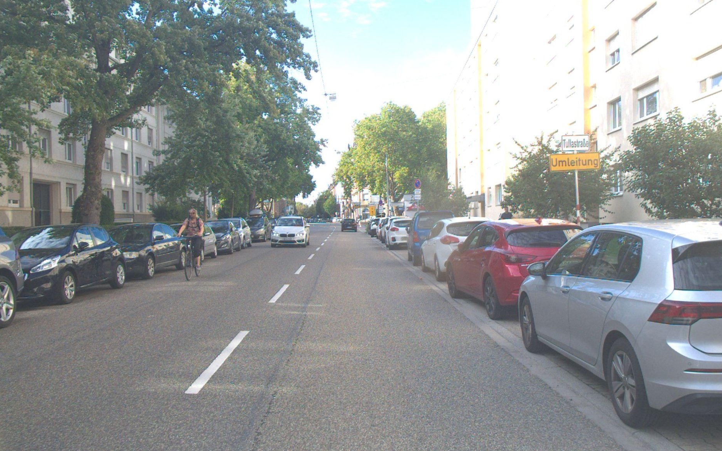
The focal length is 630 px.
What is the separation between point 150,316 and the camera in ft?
32.0

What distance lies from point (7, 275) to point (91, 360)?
135 inches

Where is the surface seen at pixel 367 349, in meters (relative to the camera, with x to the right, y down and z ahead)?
(0.07, 1.42, 7.50)

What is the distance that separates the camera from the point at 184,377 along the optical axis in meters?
6.17

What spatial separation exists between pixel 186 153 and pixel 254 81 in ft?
48.5

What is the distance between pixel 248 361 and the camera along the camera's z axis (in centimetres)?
682

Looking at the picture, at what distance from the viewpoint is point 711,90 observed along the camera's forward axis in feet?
65.4

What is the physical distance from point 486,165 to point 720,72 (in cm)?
2823

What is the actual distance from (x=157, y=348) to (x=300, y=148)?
58887 mm

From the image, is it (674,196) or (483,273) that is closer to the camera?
(483,273)

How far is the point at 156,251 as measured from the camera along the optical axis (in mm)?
16843

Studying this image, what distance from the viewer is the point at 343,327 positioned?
904 centimetres

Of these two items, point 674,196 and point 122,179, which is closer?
point 674,196

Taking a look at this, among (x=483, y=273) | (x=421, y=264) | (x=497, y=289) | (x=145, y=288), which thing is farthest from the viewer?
(x=421, y=264)

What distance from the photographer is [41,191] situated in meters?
40.1

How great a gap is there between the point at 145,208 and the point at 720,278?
57551 mm

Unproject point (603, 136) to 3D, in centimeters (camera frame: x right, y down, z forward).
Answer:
(1145, -399, 2935)

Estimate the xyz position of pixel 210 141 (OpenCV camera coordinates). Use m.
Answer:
(-10.10, -5.39, 42.12)

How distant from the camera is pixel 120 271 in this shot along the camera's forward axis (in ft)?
46.8

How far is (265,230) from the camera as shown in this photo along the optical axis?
4106 centimetres

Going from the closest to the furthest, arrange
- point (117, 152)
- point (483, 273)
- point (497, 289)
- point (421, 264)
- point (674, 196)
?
point (497, 289)
point (483, 273)
point (674, 196)
point (421, 264)
point (117, 152)

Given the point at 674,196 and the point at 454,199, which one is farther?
the point at 454,199

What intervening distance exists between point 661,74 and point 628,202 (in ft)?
18.6
